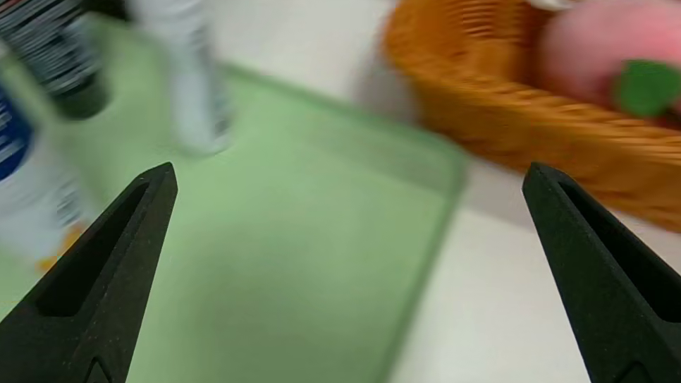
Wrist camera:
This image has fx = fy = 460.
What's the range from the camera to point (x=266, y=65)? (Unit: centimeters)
I'd say 39.9 centimeters.
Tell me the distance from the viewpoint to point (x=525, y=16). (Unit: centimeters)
39.0 centimeters or so.
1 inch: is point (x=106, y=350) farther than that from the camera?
Yes
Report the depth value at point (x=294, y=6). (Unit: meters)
It's roughly 0.455 meters from the lens.
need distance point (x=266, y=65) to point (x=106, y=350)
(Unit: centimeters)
approx 35.0 centimeters
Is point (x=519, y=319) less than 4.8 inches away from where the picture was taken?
No
